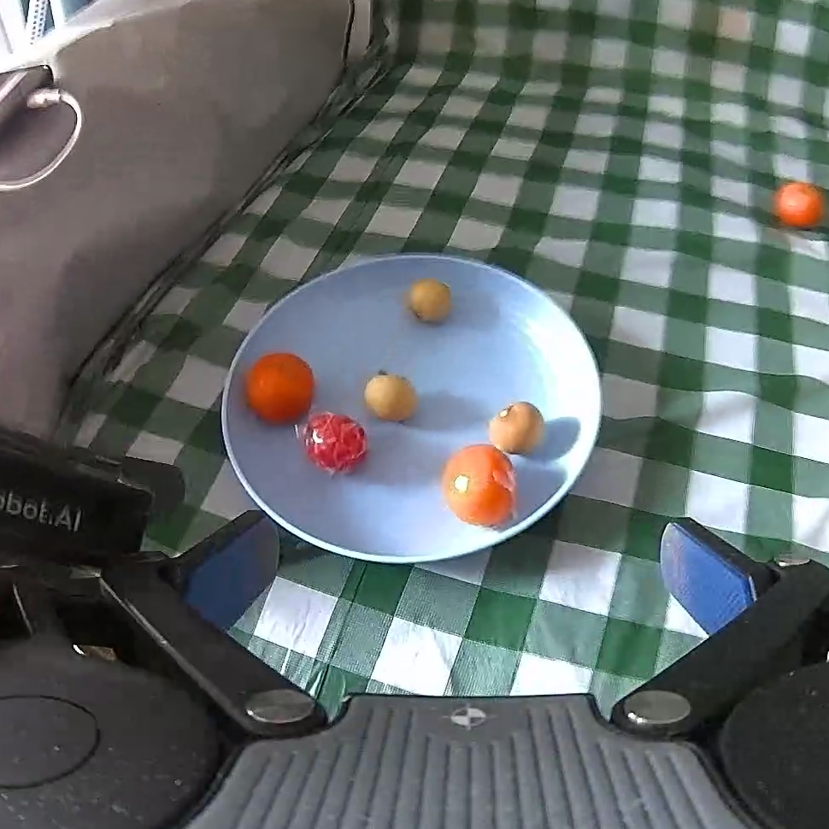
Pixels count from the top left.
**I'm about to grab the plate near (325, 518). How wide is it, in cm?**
about 19.0 cm

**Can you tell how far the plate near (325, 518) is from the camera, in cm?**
about 28.8 cm

